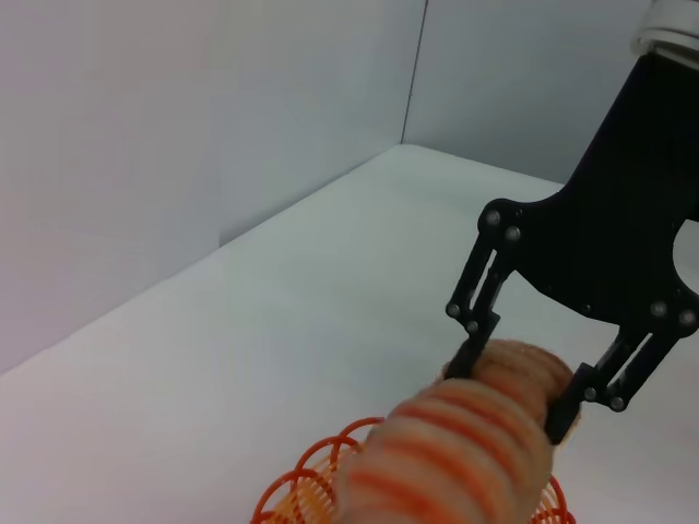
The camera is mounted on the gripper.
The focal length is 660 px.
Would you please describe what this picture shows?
A black two-fingered gripper holds a light brown, bread-like item with orange-red stripes above an orange woven basket on a white surface.
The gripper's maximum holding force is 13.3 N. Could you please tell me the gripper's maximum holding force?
13.3 N
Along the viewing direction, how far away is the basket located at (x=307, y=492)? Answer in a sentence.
The depth is 0.310 metres.
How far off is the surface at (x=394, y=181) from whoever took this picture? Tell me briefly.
0.756 metres.
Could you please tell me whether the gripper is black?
Yes, it is black.
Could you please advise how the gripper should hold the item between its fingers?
Hold it gently with light, even pressure, as it looks soft and could be squashed.
